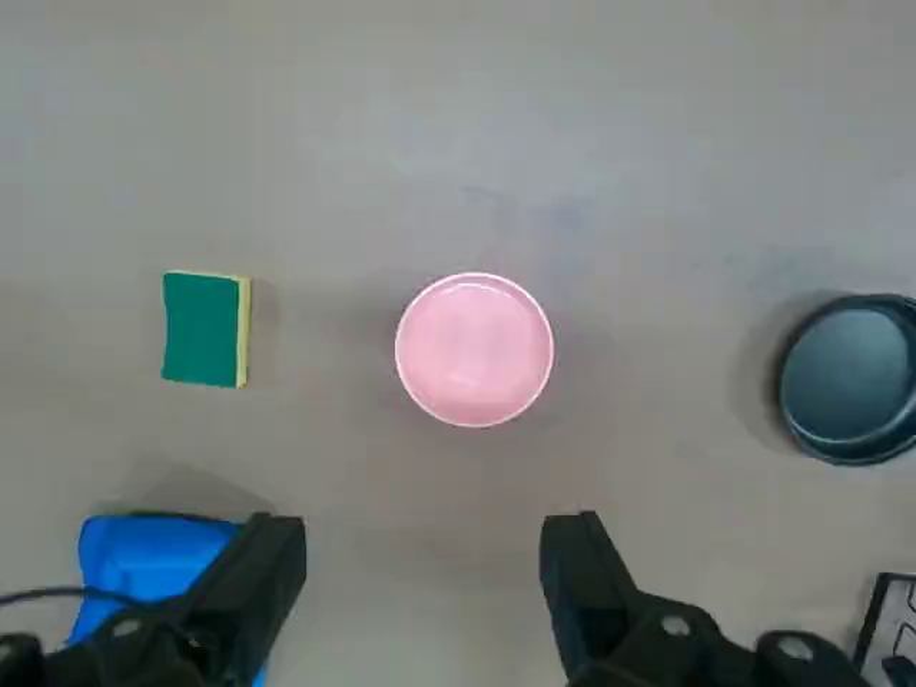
**Which way, left or right, is the correct direction to pan the camera to centre the sponge?
[A] right [B] left**
B

**In a selfie-style mirrored version of this photo, is the sponge on the right side?
[A] no [B] yes**
B

**To bring the pan located at 852,379 to the middle of the view, should the image content be dragged right or left?
[A] right [B] left**
B

**To move the pan located at 852,379 farther from the frame's centre, would a left or right pan of the camera help?
[A] left [B] right**
A

